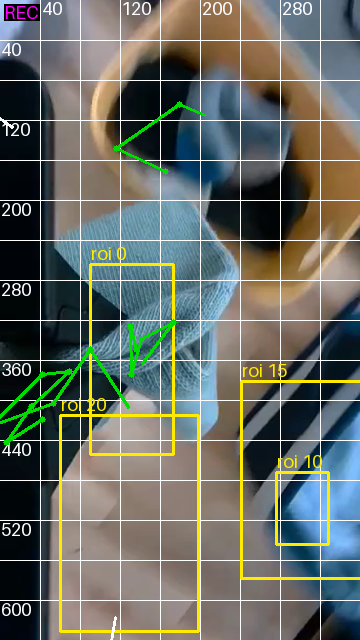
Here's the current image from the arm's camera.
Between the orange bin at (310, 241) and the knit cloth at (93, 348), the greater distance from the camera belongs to the orange bin.
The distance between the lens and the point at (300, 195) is 304 millimeters.
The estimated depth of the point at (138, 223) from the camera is 120 millimeters.
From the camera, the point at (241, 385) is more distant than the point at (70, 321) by 286 millimeters.
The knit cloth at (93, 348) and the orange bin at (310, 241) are 263 millimeters apart.
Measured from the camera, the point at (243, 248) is 297 millimeters away.
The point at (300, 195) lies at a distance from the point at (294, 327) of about 131 millimeters.
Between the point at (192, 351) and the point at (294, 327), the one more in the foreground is the point at (192, 351).
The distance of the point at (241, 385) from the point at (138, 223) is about 263 millimeters.
